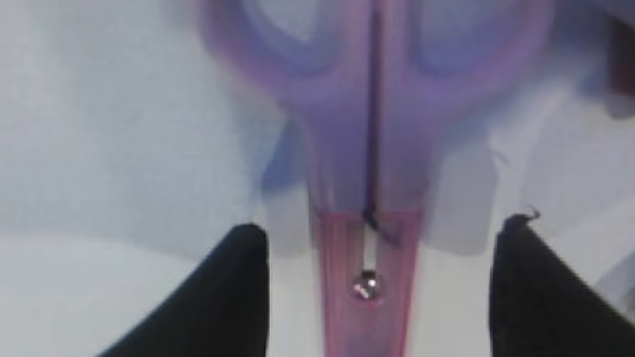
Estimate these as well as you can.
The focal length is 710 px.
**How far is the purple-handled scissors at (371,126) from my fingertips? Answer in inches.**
1.0 in.

